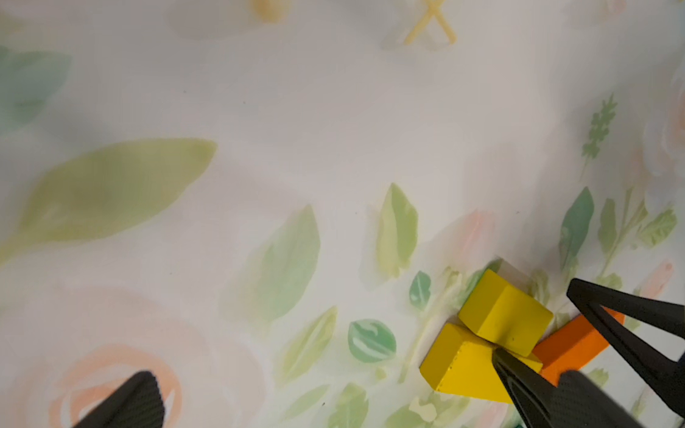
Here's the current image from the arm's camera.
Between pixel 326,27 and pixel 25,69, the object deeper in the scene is pixel 326,27.
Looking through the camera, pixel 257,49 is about 123 mm away.
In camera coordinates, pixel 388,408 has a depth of 227 mm.
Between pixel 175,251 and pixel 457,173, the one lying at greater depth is pixel 457,173.
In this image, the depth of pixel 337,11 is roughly 128 mm.
